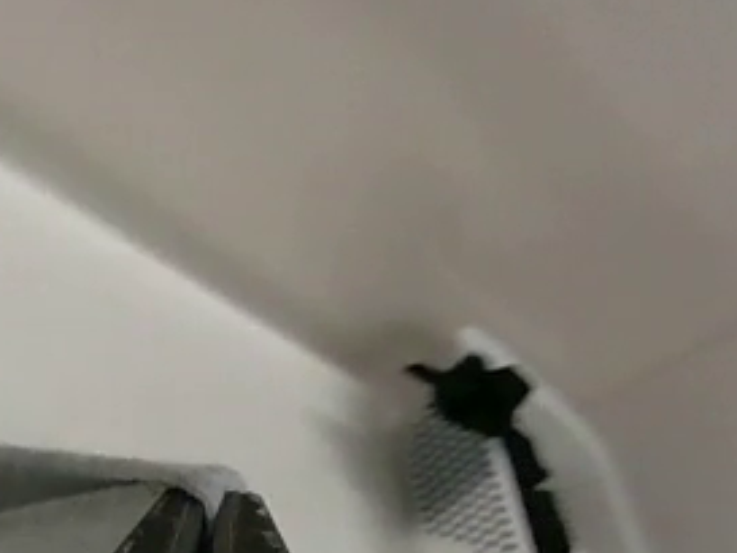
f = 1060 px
<question>What's the camera's distance to the spot at pixel (x=220, y=31)?</question>
<answer>Maybe 66.6 cm.</answer>
<question>how much further back is the spot at pixel (x=579, y=387) compared to the spot at pixel (x=336, y=163)</question>
<answer>About 27.2 cm further away.</answer>
<question>What depth does the camera see the spot at pixel (x=71, y=17) at?</question>
<answer>About 63.8 cm.</answer>
<question>farther from camera: the spot at pixel (x=476, y=68) than the spot at pixel (x=643, y=551)? Answer yes or no.</question>
<answer>no</answer>
<question>need distance the spot at pixel (x=643, y=551) to the spot at pixel (x=71, y=17)</question>
<answer>About 67.1 cm apart.</answer>
<question>I want to know how far the spot at pixel (x=579, y=387) is from the spot at pixel (x=476, y=68).</question>
<answer>Looks like 41.6 cm.</answer>
<question>From the spot at pixel (x=301, y=141), how far is the spot at pixel (x=220, y=31)?</question>
<answer>Roughly 10.8 cm in a straight line.</answer>
